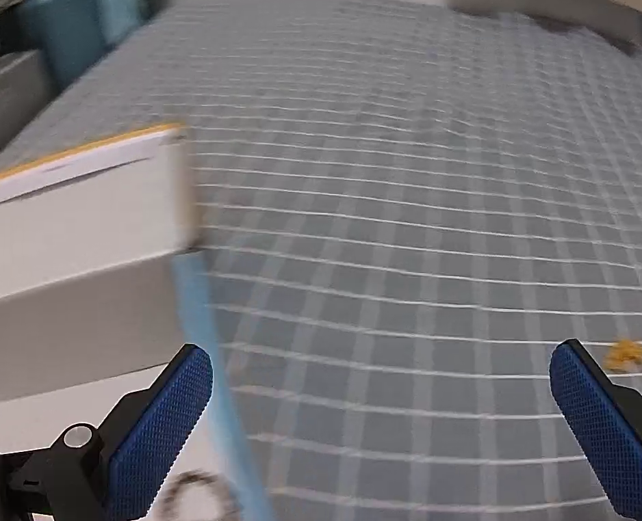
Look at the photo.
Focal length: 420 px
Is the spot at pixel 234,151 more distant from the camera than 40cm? Yes.
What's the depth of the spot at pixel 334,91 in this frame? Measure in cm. About 69.5cm.
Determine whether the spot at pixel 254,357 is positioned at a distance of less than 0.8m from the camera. Yes.
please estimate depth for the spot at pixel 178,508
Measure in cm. About 24.8cm.
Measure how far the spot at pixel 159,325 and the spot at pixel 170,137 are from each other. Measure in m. About 0.250m.
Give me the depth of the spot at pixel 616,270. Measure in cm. About 37.8cm.
